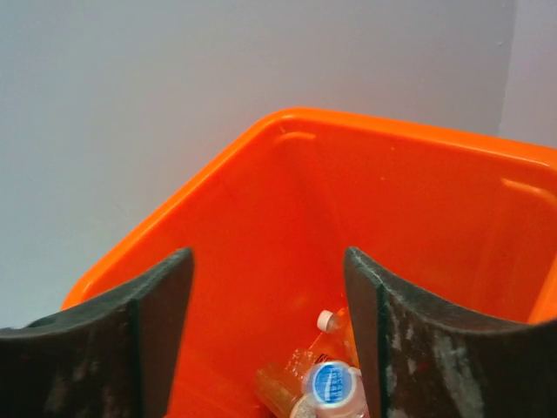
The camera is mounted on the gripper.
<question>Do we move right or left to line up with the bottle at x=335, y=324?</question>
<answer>right</answer>
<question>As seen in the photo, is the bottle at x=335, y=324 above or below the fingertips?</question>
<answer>below</answer>
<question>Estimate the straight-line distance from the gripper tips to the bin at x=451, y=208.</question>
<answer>approx. 8.2in</answer>
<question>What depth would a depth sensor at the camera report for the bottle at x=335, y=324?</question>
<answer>approx. 17.6in</answer>
